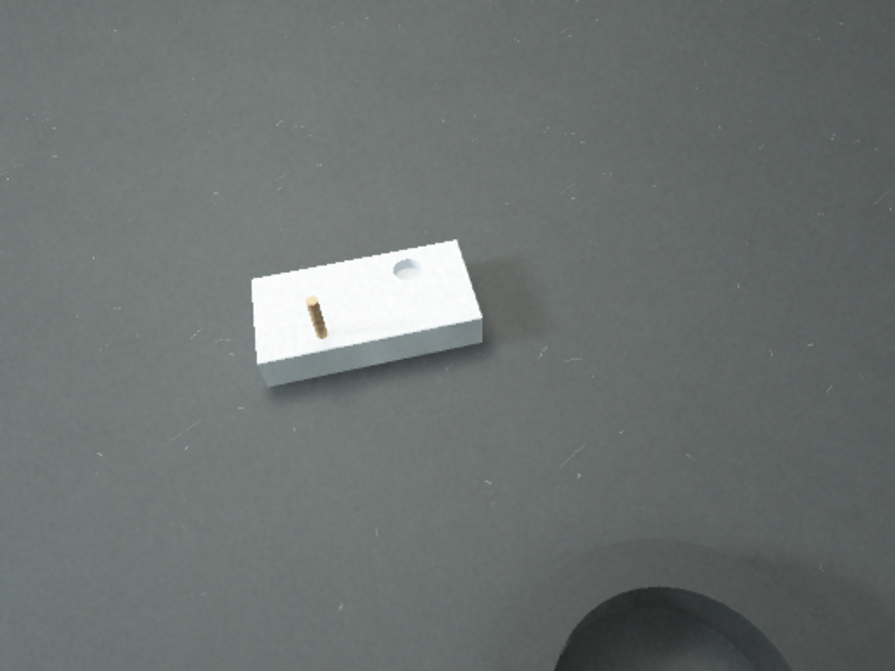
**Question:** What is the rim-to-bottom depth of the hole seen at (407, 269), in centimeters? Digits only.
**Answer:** 0.6

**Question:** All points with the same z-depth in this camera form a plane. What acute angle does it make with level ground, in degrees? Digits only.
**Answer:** 37

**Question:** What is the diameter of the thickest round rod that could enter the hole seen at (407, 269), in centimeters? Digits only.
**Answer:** 1.4

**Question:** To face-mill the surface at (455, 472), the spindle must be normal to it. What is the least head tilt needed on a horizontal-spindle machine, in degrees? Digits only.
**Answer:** 90

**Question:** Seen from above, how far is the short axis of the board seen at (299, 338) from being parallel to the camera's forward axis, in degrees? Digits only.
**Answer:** 13

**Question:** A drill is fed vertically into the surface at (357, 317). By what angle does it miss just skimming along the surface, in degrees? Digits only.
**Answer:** 90

